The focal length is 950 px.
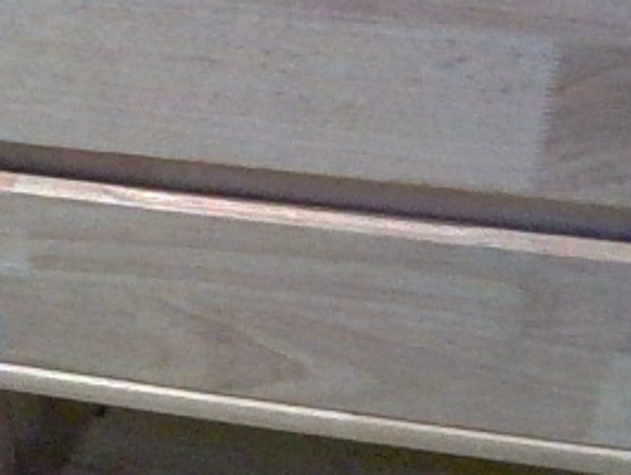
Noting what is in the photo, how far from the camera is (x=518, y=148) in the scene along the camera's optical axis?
41.1cm

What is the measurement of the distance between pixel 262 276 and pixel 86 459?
19.73 inches

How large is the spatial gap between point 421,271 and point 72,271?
18.0 cm

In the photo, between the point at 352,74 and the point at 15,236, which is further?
the point at 15,236

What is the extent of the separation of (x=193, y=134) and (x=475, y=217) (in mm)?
137

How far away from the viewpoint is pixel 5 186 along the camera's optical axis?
46.8cm

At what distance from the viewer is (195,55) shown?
40.4 centimetres

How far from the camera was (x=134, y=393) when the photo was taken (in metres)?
0.543

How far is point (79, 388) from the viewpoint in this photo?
0.549m

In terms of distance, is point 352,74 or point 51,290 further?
point 51,290

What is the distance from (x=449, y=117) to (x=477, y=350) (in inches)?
5.34

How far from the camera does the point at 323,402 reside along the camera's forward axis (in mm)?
527

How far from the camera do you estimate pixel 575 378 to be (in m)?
0.488

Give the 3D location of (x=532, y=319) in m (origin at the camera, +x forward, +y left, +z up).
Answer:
(0.468, -0.104, -0.038)

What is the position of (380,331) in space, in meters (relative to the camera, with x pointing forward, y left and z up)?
(0.488, -0.033, -0.046)

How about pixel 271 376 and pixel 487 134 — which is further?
pixel 271 376

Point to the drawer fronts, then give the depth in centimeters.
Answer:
[333,51], 39.3 centimeters

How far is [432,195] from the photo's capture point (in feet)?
1.448
